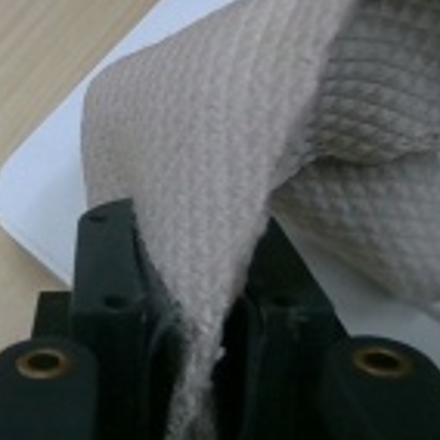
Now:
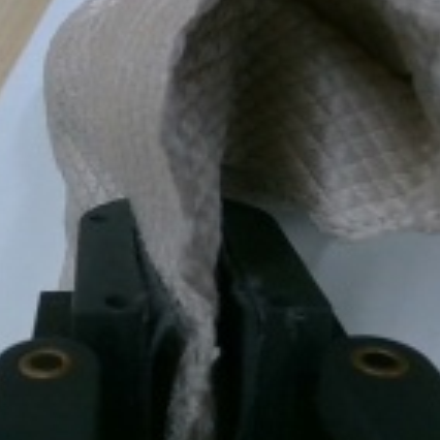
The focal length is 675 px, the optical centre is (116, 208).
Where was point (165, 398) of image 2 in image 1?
on the gripper
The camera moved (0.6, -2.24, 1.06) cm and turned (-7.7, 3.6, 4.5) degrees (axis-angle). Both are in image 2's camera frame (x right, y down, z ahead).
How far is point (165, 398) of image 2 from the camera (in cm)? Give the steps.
Match in image 1: it moves with the camera, so can't triangulate
Estimated depth ≈ 8.1 cm
